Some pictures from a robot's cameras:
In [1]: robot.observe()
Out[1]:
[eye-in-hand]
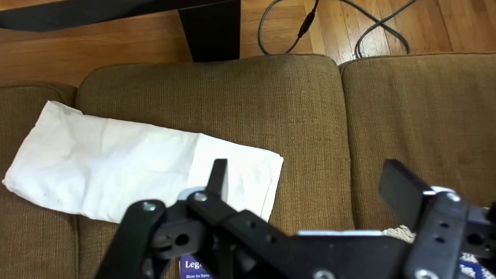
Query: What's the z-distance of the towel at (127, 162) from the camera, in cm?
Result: 51.1
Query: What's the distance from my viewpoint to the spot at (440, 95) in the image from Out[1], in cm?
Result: 58.0
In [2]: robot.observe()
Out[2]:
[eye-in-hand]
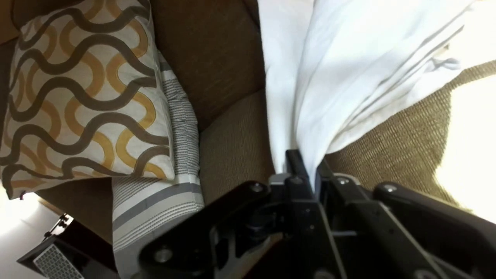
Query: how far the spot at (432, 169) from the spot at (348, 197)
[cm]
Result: 34.9
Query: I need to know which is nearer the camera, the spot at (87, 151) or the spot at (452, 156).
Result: spot at (452, 156)
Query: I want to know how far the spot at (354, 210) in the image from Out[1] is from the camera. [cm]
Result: 54.6
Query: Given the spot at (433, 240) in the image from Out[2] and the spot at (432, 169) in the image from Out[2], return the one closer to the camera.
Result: spot at (433, 240) in the image from Out[2]
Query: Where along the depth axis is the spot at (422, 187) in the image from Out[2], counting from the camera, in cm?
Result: 39.6
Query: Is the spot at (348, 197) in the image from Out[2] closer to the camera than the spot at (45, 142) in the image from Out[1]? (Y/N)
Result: Y
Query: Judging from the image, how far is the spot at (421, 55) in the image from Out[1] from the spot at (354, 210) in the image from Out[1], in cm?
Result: 36.4
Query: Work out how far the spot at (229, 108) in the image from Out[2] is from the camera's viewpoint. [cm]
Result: 83.5
